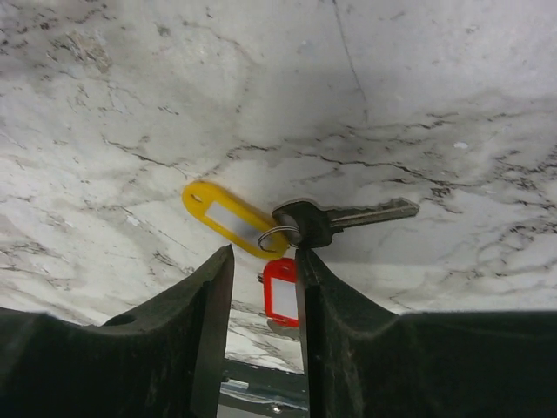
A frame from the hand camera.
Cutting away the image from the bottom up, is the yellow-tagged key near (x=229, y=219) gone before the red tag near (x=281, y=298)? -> No.
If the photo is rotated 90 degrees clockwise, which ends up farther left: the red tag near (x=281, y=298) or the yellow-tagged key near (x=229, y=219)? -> The red tag.
